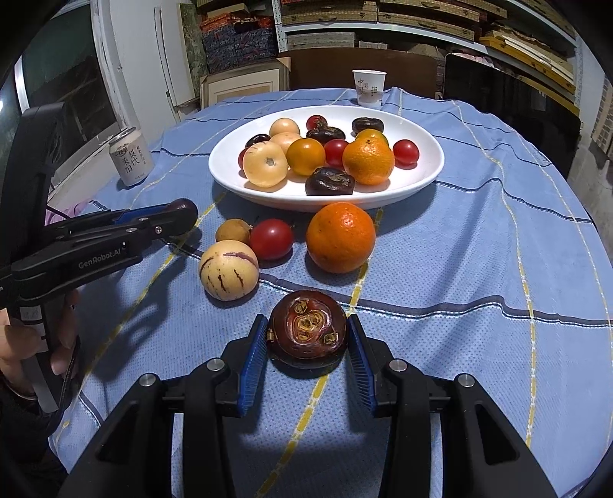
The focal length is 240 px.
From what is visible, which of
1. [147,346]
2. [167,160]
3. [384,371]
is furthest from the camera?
[167,160]

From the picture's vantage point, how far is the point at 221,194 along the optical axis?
0.234m

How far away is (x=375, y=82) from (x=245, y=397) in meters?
0.543

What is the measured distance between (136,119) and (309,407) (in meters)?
1.570

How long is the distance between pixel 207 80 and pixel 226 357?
178.4 cm

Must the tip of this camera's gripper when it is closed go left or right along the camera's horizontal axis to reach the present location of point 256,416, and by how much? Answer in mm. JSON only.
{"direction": "left", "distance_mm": 29}

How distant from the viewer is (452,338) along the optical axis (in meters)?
0.118

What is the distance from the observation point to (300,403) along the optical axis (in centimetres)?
10.9

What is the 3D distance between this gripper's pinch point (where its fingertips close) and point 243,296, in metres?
0.049

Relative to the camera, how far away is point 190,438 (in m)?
0.043

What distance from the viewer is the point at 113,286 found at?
16.9cm

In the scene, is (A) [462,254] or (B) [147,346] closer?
(B) [147,346]

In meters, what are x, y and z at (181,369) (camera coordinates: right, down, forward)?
(-0.081, 0.069, 0.123)

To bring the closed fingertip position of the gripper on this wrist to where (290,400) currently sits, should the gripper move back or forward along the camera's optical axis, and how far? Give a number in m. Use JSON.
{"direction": "back", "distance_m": 0.019}

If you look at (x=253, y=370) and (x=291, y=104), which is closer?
(x=253, y=370)

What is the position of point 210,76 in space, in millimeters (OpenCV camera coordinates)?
(-662, -1258, 1130)

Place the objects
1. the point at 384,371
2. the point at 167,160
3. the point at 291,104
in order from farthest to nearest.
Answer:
the point at 291,104 > the point at 167,160 > the point at 384,371

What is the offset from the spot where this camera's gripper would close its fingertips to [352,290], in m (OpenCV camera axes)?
(0.028, -0.018, 0.023)

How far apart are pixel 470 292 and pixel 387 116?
26.7cm

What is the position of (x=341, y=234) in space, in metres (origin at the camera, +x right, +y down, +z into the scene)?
(0.019, -0.015, 0.135)

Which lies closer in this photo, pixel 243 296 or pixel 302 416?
pixel 302 416

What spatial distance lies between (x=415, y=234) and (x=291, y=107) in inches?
17.15

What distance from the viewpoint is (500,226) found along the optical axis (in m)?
0.167

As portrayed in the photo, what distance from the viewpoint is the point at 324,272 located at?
6.41 inches

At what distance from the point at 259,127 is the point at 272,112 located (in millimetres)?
191

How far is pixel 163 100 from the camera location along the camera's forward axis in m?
1.011

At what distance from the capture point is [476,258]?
149 mm
